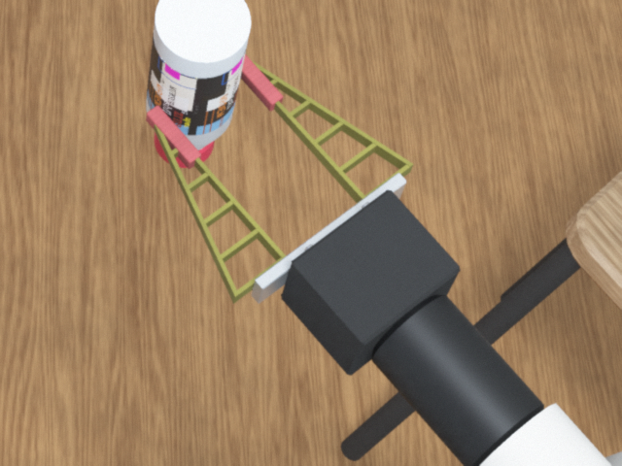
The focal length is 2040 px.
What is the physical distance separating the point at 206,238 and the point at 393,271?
87 millimetres

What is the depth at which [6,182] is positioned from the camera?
2256 millimetres

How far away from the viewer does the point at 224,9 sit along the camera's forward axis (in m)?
0.902

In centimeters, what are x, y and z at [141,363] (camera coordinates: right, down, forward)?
(-18.4, 14.2, 221.6)

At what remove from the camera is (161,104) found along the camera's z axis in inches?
37.06

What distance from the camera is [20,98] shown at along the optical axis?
2.336m

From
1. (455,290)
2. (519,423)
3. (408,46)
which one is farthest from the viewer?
(408,46)

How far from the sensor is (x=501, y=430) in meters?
0.885

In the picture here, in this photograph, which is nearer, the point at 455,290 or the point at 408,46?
the point at 455,290

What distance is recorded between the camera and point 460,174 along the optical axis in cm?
267.2

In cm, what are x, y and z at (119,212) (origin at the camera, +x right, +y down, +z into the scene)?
(-21.9, -2.4, 232.0)

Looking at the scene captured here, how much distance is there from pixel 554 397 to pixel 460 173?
0.334 meters

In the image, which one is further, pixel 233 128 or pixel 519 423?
pixel 233 128

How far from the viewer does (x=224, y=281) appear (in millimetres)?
920

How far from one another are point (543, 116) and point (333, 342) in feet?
6.405

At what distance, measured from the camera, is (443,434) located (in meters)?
0.900

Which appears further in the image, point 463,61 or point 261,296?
point 463,61

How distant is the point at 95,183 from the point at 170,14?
1.440 m

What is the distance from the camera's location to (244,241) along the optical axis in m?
0.923

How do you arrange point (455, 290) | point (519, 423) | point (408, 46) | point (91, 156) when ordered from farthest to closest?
point (408, 46)
point (455, 290)
point (91, 156)
point (519, 423)

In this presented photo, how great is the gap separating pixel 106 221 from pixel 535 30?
88.8 centimetres

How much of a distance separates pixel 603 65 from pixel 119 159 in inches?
35.67

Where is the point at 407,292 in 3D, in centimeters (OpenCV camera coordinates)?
(4.3, 2.7, 90.4)
